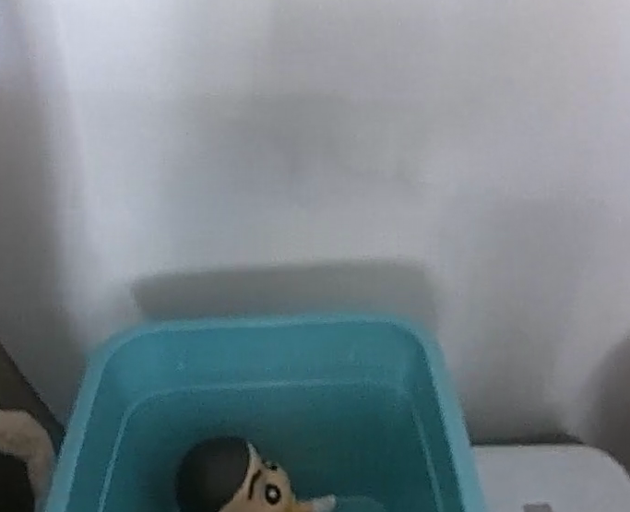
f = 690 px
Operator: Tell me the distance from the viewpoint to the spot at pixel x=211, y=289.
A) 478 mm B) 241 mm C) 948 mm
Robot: A
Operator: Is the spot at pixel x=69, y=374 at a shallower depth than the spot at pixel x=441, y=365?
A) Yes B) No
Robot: B
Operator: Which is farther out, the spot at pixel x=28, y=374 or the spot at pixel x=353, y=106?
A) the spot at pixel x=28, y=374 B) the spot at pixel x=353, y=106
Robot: A
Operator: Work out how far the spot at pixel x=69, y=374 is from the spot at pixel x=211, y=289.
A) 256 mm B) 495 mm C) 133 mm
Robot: C
